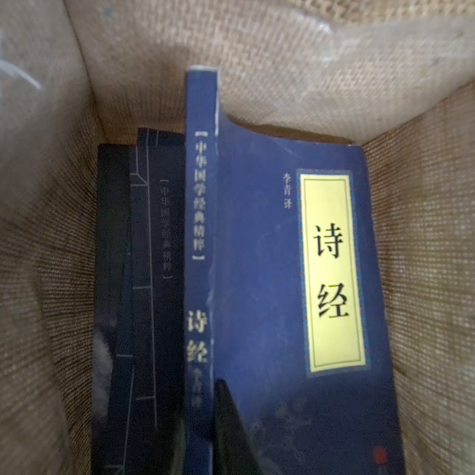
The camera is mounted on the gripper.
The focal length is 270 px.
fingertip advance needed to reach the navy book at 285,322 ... 32 mm
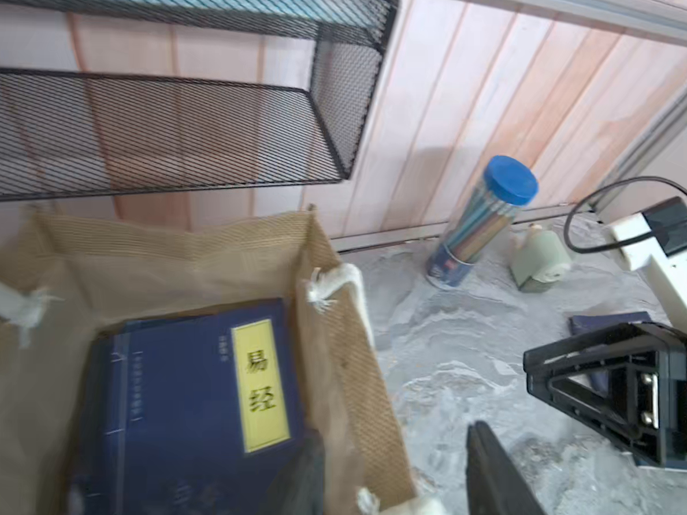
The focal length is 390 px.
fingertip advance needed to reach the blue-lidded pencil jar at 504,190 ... 345 mm
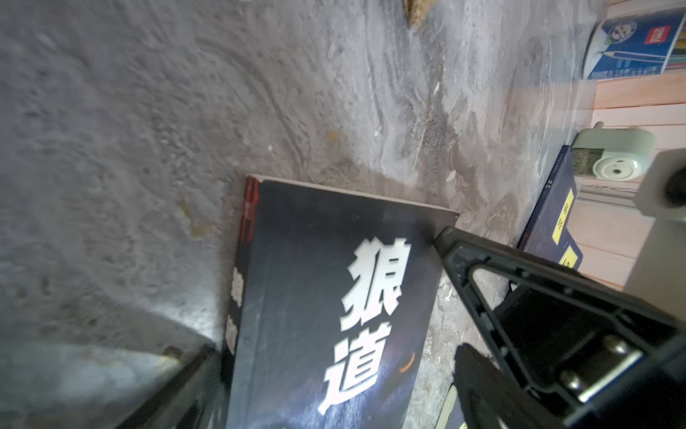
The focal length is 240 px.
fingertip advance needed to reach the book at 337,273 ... 22 mm
